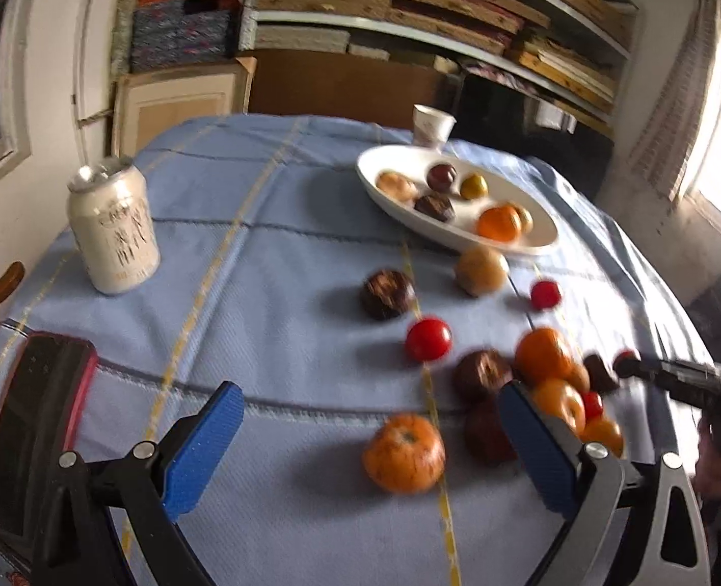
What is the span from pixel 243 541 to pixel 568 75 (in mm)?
1803

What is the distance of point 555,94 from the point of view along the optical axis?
1.145 meters

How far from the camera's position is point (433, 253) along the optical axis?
29.0 centimetres

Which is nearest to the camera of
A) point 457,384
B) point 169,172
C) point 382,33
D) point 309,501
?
point 309,501

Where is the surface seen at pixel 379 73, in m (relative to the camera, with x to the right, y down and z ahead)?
(0.073, -0.915, 1.072)

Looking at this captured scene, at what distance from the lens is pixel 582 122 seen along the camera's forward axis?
1087 millimetres

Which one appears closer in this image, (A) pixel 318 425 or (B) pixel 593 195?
(A) pixel 318 425

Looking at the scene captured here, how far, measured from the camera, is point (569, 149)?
1.183m

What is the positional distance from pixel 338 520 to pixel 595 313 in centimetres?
32.7

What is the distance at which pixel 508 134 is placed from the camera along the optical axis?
3.789 feet

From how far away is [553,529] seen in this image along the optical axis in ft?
0.379

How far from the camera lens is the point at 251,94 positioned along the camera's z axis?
1.062m

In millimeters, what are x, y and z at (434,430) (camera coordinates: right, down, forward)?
(36, 67, 139)

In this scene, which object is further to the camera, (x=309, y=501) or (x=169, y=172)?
(x=169, y=172)

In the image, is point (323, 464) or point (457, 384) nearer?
point (323, 464)

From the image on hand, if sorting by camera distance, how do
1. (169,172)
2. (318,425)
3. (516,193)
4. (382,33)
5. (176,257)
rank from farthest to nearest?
(382,33) → (516,193) → (169,172) → (176,257) → (318,425)

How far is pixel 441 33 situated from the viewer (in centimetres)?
95.1

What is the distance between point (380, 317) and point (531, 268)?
207 mm

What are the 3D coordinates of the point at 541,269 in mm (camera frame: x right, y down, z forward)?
(208, -28, 316)

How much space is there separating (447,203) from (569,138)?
1417mm

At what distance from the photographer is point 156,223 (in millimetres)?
253

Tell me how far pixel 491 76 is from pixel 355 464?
1572 millimetres

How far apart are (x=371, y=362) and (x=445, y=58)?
1478 millimetres
